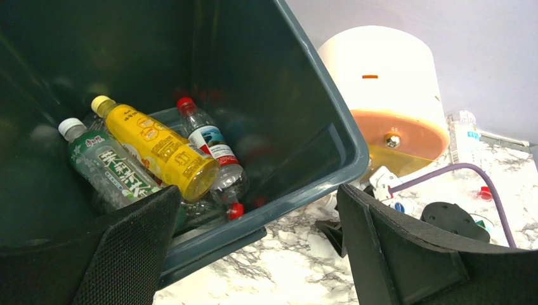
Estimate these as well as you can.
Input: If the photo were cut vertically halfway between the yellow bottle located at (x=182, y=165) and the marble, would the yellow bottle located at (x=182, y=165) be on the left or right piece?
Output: left
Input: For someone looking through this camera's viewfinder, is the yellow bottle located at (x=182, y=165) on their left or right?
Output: left
